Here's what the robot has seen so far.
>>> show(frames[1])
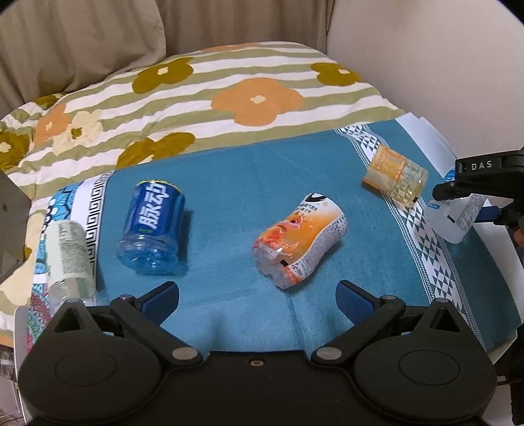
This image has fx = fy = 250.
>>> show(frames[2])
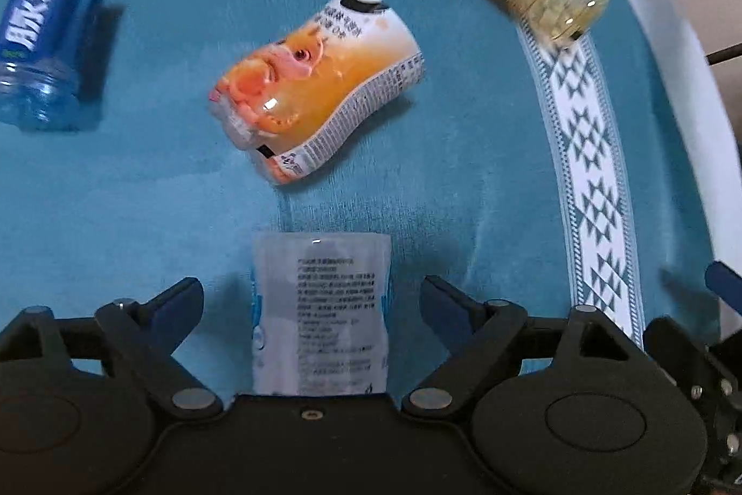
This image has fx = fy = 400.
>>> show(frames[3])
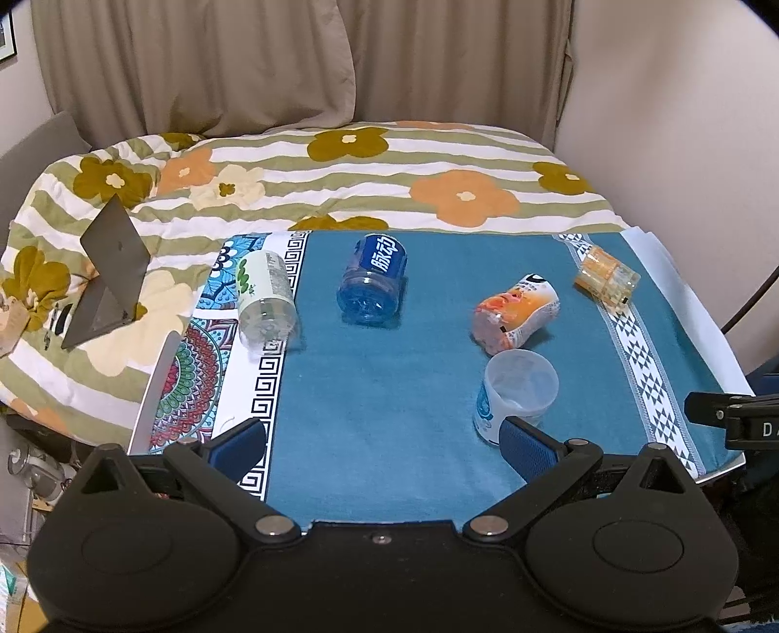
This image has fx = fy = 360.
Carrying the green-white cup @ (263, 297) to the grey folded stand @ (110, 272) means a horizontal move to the left in the frame.
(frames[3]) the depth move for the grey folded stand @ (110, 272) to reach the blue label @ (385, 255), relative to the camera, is closer
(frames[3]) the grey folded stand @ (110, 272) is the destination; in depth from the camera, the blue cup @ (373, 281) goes farther
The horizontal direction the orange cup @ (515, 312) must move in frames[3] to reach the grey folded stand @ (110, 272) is left.
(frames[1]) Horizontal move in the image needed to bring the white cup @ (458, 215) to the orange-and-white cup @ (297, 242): left.
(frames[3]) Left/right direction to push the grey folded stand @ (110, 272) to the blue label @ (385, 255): right.
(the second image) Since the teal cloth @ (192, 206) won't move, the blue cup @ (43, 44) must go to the right in the image to meet it.
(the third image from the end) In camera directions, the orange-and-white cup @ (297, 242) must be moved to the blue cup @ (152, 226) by 13.4 centimeters left, 1.4 centimeters up and 1.0 centimeters forward.
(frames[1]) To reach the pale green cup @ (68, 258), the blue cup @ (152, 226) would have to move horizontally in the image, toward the left.
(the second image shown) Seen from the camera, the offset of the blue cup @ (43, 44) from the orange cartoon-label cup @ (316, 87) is 13.3 centimeters left, 3.1 centimeters up and 0.1 centimeters forward.
